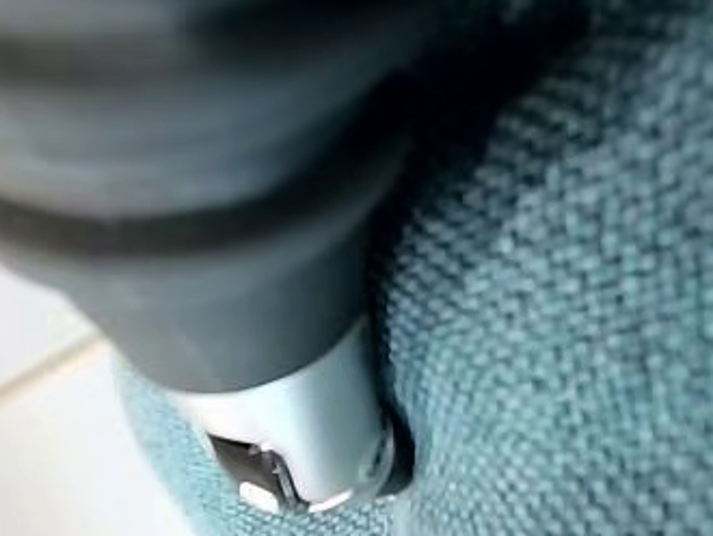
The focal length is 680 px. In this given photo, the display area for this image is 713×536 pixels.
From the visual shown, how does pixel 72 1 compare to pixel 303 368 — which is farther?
pixel 303 368

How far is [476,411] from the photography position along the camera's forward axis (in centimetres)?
7.0

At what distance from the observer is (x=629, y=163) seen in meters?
0.059

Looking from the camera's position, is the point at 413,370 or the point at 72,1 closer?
the point at 72,1

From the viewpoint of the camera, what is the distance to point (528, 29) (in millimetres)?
66

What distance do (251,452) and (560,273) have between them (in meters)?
0.042

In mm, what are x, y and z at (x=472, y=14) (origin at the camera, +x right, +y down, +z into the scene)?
(12, -25, 68)

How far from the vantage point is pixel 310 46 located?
5.8 centimetres

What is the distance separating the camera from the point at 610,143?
60 millimetres

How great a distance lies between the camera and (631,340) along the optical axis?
59 millimetres

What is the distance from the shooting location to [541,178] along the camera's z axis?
0.065m

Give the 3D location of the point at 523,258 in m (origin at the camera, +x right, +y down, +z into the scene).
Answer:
(0.017, -0.001, 0.066)

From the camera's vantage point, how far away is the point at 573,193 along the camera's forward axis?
0.206ft

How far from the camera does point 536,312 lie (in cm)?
6.5

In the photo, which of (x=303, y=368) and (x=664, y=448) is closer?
(x=664, y=448)

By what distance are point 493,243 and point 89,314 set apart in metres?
0.042

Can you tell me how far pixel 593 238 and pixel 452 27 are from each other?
0.026 metres

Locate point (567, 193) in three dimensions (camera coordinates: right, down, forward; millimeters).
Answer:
(20, -7, 63)
